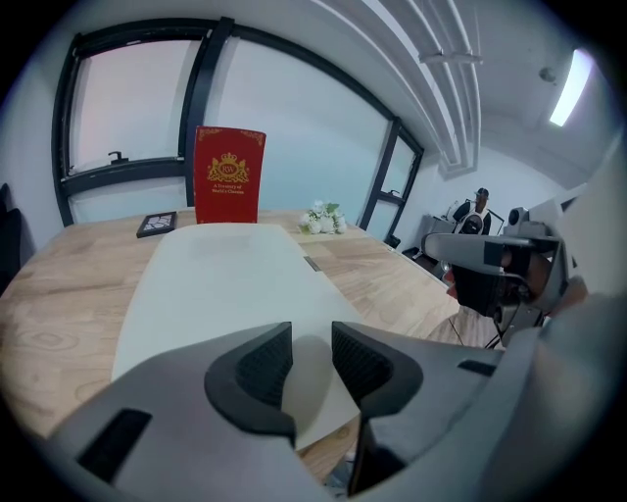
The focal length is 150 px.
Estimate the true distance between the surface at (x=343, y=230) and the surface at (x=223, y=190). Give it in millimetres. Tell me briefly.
Roughly 414 mm.
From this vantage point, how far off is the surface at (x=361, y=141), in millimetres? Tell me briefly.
It's roughly 1150 mm from the lens.
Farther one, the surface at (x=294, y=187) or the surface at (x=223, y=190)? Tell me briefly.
the surface at (x=294, y=187)
